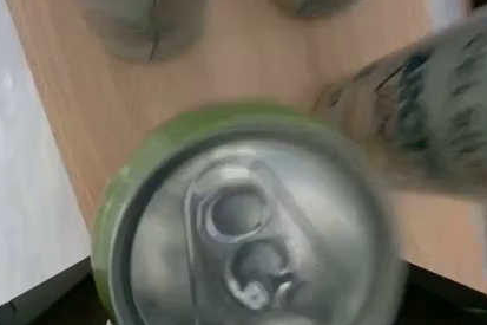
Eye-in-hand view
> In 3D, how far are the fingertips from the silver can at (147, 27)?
11 cm
